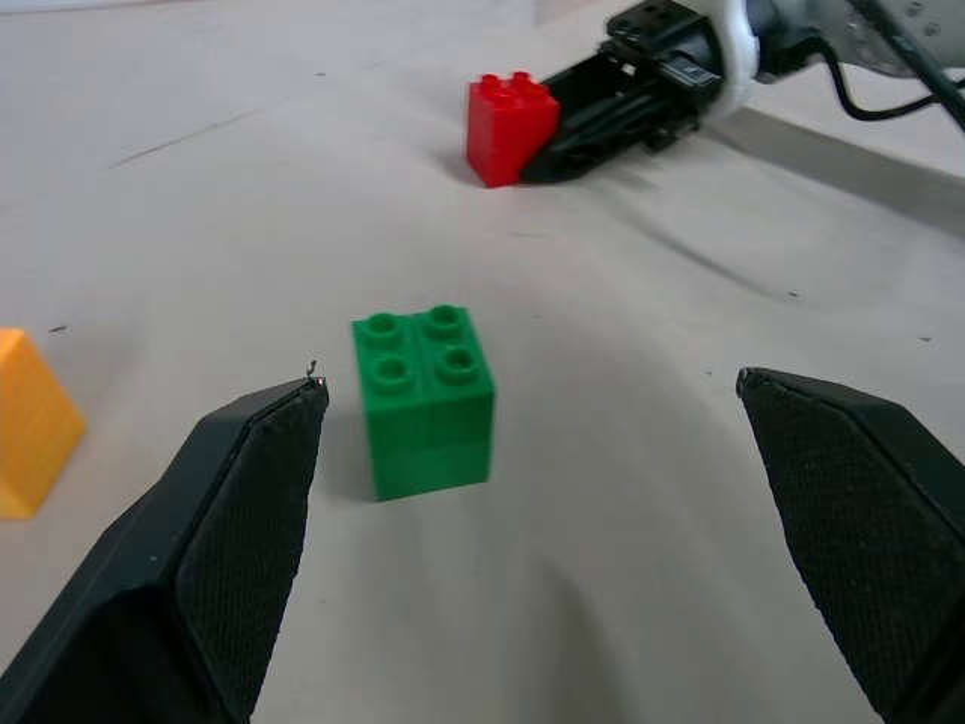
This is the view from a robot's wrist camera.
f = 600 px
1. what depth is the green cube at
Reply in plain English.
It's roughly 13.5 centimetres from the lens.
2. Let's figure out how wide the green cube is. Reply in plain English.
Roughly 3.0 centimetres.
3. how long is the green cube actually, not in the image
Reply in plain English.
Roughly 4.7 centimetres at its longest.
